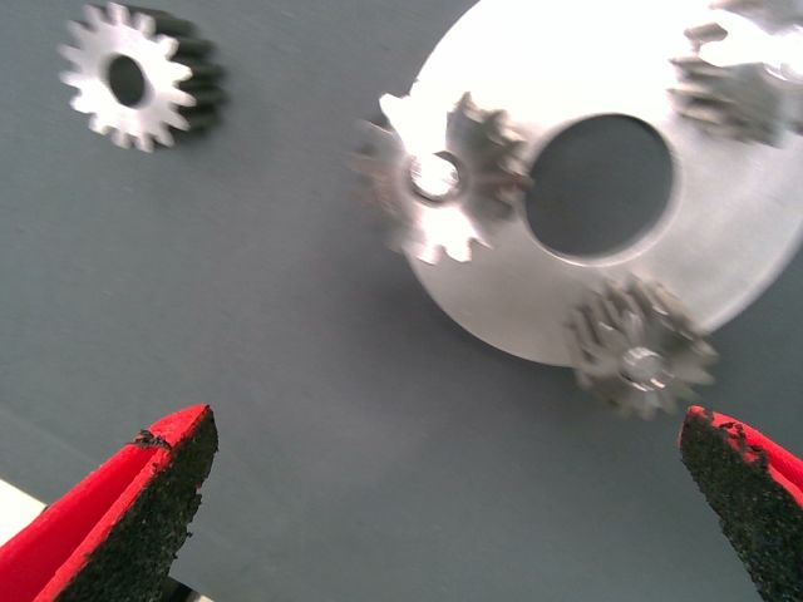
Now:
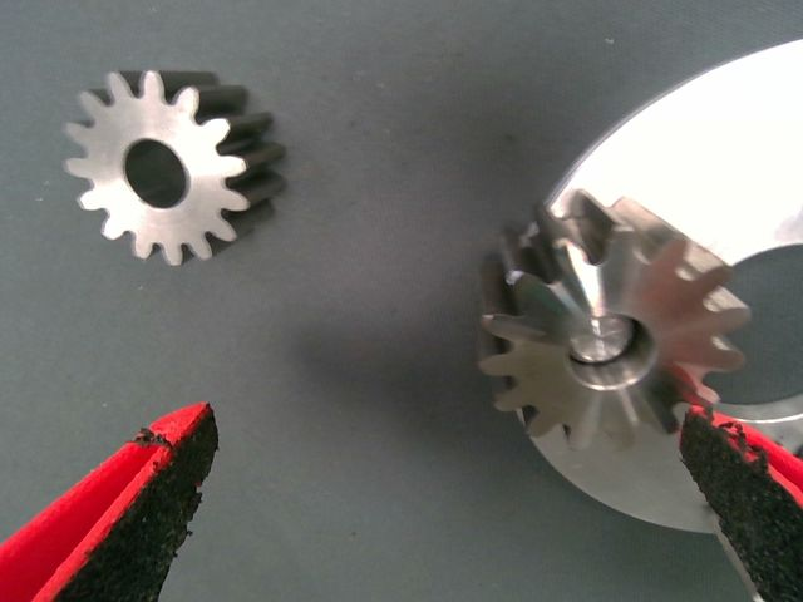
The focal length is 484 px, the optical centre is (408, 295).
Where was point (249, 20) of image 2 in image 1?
out of view
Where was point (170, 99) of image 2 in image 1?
[133, 24]
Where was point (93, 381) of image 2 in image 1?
[96, 272]
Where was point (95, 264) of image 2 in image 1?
[92, 171]
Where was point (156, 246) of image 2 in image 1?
[129, 136]
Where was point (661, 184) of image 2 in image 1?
[490, 74]
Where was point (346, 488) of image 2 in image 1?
[298, 353]
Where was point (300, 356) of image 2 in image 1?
[251, 238]
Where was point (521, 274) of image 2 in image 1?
[368, 125]
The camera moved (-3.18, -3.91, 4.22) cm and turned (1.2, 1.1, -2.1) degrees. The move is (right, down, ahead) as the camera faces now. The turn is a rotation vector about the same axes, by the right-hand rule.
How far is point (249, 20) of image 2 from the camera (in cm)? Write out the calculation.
Match in image 1: out of view, so can't triangulate
Estimated depth: about 10.8 cm
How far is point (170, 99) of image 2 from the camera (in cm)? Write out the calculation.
Match in image 1: (133, 24)
Lens distortion: small
With the camera's turn undone = (133, 24) rotated by (-1.2, -1.1, 2.1) degrees = (134, 24)
Parallax in y = 24 - 99 = -75 px
Pixels from centre = 24 - 295 = -271 px
Depth = (focal length * move down - pixels from centre * move ahead) / parallax = (484 * (-3.91) - (-271) * 4.22) / (-75) = (-1892.44 - (-1143.62)) / (-75) = -748.82 / (-75) = 10.0 cm
